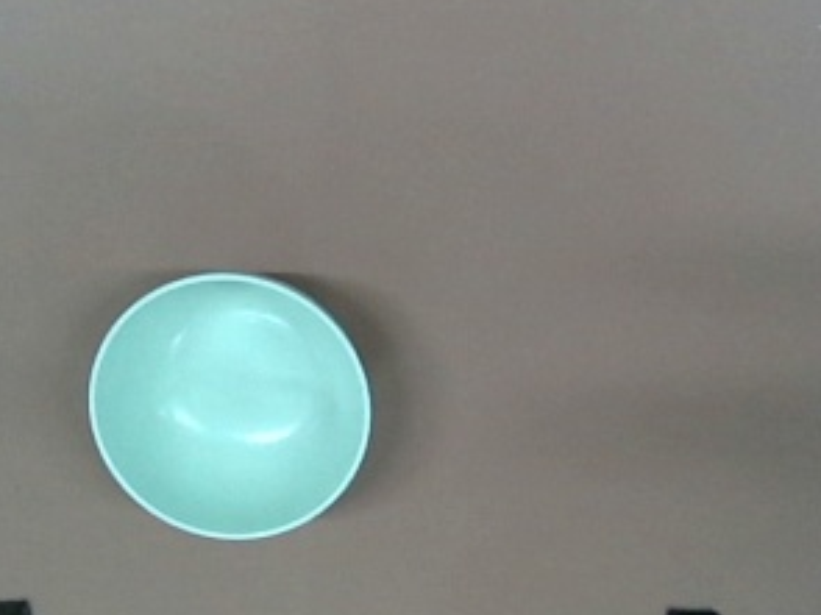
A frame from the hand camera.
The true width of the pale green bowl is 13.8 cm.
The distance between the lens and the pale green bowl is 56.4 cm.
